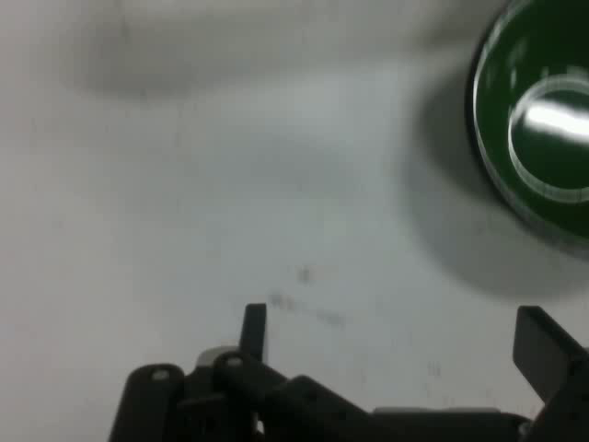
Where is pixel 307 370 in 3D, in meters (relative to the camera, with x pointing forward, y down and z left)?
(0.326, 0.088, -0.007)

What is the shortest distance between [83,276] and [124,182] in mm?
61

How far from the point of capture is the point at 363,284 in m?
0.33

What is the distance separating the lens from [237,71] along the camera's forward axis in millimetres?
348

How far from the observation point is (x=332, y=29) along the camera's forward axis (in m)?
0.35

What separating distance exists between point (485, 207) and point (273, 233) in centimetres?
12.7

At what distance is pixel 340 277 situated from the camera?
33.1 centimetres

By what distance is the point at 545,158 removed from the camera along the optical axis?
1.071 feet

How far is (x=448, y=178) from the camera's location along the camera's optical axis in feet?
1.10

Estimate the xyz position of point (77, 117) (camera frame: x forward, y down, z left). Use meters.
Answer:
(0.347, -0.064, 0.134)

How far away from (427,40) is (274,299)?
0.605 feet

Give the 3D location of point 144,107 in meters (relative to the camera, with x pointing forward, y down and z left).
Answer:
(0.347, -0.070, 0.094)

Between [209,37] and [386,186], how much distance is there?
0.14 meters

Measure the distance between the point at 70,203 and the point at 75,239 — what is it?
2.2cm

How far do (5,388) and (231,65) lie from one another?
236 millimetres

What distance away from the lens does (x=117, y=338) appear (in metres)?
0.33

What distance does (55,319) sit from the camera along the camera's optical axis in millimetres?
334

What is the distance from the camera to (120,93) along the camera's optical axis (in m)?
0.35
